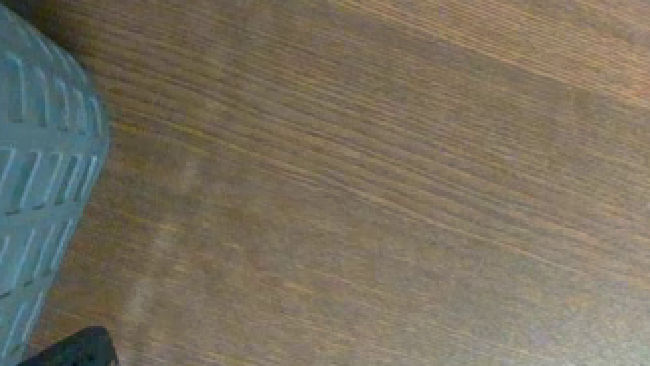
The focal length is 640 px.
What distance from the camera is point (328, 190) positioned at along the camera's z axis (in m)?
0.373

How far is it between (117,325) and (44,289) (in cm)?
4.4

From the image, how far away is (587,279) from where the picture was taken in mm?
363

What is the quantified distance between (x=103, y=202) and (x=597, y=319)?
0.947 feet

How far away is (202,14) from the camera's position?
1.240ft

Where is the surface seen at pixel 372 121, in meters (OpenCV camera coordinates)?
(0.028, -0.036, 0.372)

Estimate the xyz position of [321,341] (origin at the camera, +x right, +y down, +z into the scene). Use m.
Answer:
(-0.001, 0.088, 0.374)

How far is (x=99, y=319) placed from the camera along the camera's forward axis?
0.382 meters

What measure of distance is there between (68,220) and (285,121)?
0.392ft

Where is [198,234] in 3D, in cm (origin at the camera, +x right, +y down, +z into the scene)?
(-6.8, 2.8, 37.8)

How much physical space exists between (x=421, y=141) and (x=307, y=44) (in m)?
0.087

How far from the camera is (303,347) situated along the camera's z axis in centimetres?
37.5

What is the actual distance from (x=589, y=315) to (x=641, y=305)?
0.106 feet

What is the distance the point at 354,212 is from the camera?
1.222ft

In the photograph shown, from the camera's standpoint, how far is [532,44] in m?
0.365

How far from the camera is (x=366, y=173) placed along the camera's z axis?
14.64 inches

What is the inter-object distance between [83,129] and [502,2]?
9.23 inches

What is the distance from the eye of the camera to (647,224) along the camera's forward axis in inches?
14.19
